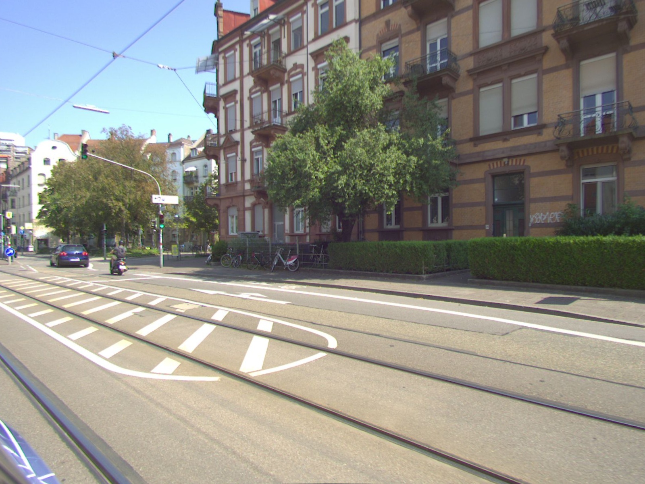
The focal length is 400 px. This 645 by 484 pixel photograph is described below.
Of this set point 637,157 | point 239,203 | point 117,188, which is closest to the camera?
point 637,157

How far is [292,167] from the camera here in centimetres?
1530

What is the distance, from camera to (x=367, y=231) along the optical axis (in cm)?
2087

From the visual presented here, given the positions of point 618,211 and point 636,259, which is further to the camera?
point 618,211

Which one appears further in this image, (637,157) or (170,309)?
(637,157)

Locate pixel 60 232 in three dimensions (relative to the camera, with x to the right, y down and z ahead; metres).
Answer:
(-40.19, -1.35, 62.90)

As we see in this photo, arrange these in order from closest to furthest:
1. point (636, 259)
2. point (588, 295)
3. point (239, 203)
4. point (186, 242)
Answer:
point (636, 259), point (588, 295), point (239, 203), point (186, 242)

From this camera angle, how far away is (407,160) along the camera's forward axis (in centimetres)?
1329

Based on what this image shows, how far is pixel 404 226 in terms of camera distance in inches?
758

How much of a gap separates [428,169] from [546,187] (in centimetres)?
513

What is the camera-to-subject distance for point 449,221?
17.6 m

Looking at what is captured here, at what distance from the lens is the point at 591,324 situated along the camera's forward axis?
22.6 ft

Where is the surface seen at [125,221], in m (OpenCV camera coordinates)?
(-19.70, -1.97, 40.79)

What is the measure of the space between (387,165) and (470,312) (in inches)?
253

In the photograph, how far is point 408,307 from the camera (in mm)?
9129

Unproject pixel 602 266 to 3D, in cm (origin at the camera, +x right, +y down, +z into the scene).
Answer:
(645, 56, 909)

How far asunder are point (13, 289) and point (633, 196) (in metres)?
22.4

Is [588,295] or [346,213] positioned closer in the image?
[588,295]

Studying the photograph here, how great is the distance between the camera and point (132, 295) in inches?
491

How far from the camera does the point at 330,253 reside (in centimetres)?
1861

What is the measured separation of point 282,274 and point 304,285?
4605mm

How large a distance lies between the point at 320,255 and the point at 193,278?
19.5 ft

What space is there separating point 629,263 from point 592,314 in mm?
2264
